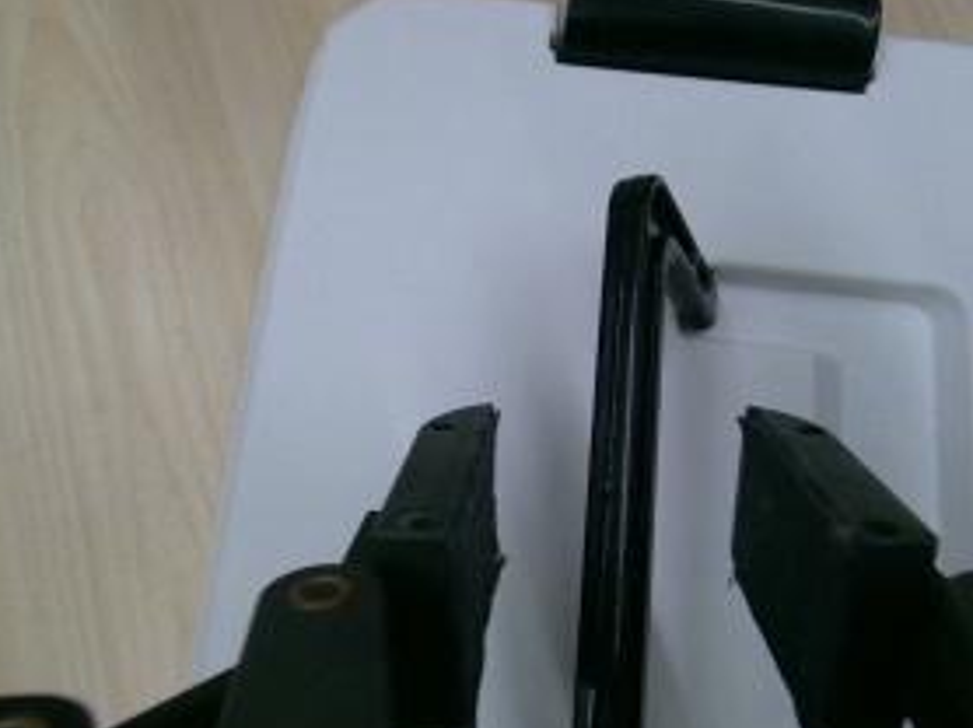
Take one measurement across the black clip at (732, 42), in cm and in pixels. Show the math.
True span: about 6.9 cm
Edges: (551, 42), (876, 42)
Apparent span = 876 - 551 = 325 px
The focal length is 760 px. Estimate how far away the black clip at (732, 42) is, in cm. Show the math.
Depth = focal length * true span / apparent span = 760 * 6.9 / 325 = 16.1 cm
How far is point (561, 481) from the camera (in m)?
0.146
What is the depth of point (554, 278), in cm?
15.4
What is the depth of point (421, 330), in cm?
15.1
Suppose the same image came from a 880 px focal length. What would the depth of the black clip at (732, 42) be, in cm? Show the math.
Depth = focal length * true span / apparent span = 880 * 6.9 / 325 = 18.7 cm
